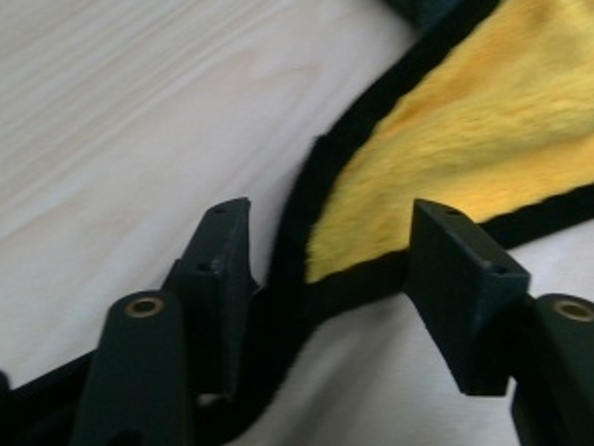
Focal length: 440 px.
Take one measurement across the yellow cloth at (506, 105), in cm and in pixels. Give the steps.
True size: about 6.0 cm
Endpoints: (479, 27), (539, 200)
Apparent size = sqrt((539 - 479)^2 + (200 - 27)^2) = 183 px
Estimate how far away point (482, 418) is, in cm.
10.7
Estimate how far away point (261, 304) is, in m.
0.102
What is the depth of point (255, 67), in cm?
15.2
